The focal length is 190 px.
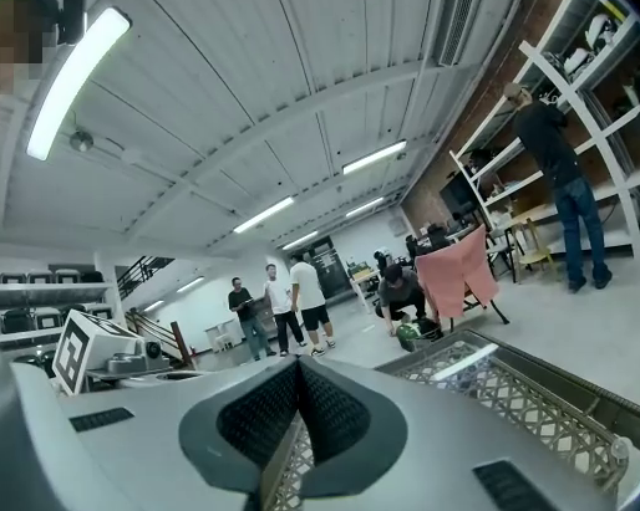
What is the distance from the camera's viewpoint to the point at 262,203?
11.806 feet

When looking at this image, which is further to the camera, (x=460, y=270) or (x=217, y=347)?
(x=217, y=347)

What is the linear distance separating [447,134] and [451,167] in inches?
28.77

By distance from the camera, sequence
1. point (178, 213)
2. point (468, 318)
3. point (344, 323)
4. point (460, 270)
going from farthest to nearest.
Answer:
point (344, 323), point (178, 213), point (468, 318), point (460, 270)

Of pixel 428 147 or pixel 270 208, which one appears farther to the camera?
pixel 428 147

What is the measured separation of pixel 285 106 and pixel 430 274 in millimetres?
2281

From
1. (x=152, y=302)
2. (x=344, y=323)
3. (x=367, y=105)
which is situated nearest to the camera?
(x=367, y=105)

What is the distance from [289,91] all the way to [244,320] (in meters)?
3.74

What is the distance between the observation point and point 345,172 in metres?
3.10

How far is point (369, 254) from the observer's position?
205.14 inches

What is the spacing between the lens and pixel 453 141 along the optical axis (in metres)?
3.10

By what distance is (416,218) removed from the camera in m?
5.70

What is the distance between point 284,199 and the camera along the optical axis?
3.09m

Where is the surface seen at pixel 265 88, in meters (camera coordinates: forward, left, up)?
(1.510, 0.503, 1.712)

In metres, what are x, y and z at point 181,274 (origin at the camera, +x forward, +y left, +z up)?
(4.174, 3.652, -0.478)

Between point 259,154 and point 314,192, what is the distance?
1.64m

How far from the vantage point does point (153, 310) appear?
4197 millimetres

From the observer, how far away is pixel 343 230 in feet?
17.45

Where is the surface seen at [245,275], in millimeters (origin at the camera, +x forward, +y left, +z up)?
(4644, 1928, -519)

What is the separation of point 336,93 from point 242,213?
2.68 m

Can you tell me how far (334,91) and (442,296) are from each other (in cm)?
237.5

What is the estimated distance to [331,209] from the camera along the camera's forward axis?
17.355 feet
